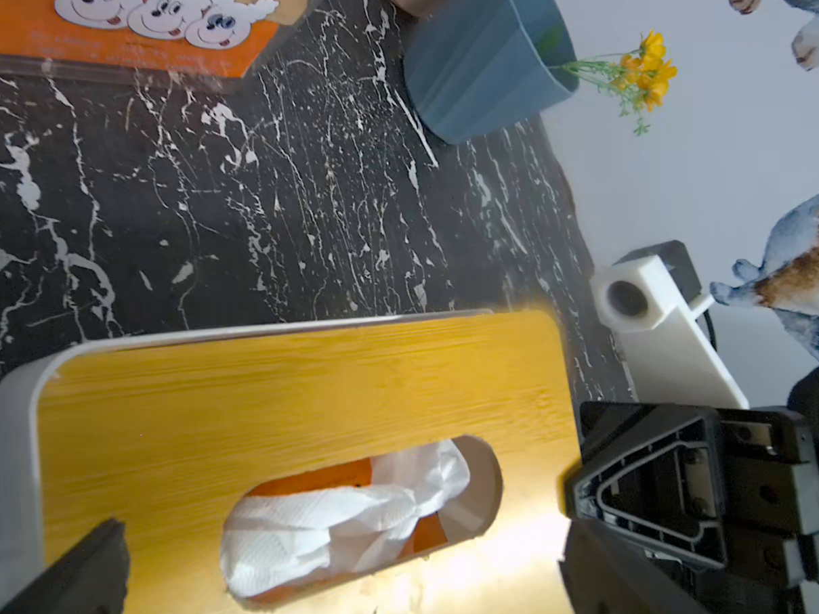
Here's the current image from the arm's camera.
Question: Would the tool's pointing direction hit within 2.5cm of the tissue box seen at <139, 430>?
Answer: No.

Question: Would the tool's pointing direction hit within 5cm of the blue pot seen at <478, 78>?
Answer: No.

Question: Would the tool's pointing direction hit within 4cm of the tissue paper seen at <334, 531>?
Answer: No.

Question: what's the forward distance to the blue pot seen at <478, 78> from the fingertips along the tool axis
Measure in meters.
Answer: 0.356m.

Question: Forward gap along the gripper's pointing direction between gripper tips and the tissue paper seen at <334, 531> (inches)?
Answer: 1.6in.

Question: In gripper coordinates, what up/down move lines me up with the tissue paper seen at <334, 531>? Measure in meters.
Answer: 0.052m down.

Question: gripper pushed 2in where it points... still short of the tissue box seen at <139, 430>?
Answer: No.

